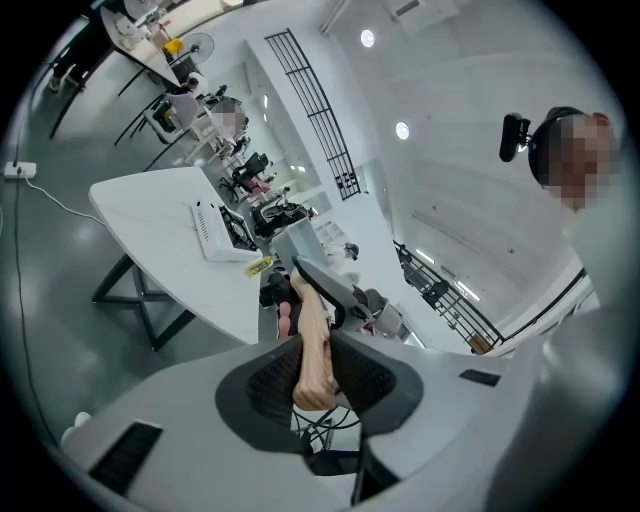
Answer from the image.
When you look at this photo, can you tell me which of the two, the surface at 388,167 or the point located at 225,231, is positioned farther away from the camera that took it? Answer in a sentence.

Of the surface at 388,167 and the point located at 225,231, the more distant from the viewpoint is the surface at 388,167.

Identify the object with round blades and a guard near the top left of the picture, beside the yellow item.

It is an electric fan.

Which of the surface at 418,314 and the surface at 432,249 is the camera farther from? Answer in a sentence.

Comparing how far the surface at 418,314 and the surface at 432,249 are from the camera, the farther is the surface at 432,249.

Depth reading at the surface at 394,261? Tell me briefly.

The depth of the surface at 394,261 is 272 cm.

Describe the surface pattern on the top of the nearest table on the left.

It is white with faint grey, marble-like veining.

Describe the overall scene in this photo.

A fisheye view shows a large, bright indoor workspace with white walls, a grey floor and black metal railings, tilted at an angle. Tables, chairs and several people are spread around the room, and a person with a blurred face and a dark head-mounted device is at the right. A grey and black gripper fills the bottom of the view, with a hand or arm visible between its parts.

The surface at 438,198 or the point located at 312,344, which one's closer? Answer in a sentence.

Of the two, the point located at 312,344 and the surface at 438,198, the one nearest the camera is the point located at 312,344.

